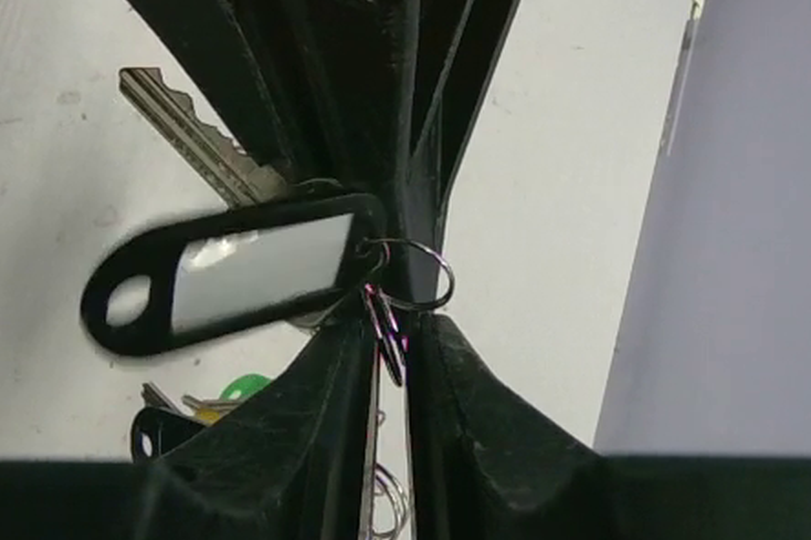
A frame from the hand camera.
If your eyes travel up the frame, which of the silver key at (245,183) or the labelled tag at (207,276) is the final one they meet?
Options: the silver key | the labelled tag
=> the silver key
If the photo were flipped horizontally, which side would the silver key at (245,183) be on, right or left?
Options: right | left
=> right
